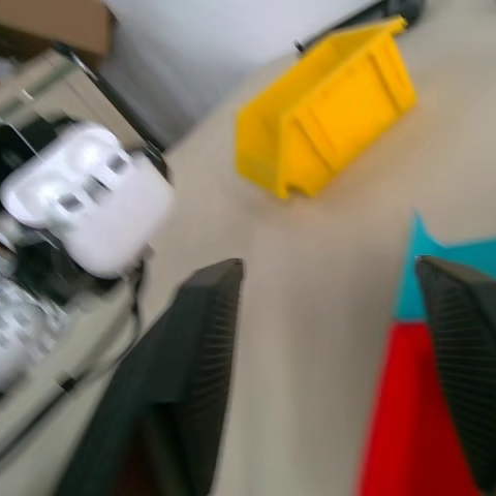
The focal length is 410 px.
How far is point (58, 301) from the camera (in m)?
0.204
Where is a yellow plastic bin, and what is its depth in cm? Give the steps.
Pixel: (348, 90)
Edges: (249, 179), (396, 44)
Apparent size = sqrt((396 - 249)^2 + (179 - 44)^2) = 200 px
Physical size ≈ 18.4 cm
Distance from the camera = focal length * physical size / apparent size = 410 * 18.4 / 200 = 37.7 cm
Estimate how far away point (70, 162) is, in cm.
15.8
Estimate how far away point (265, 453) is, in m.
0.213
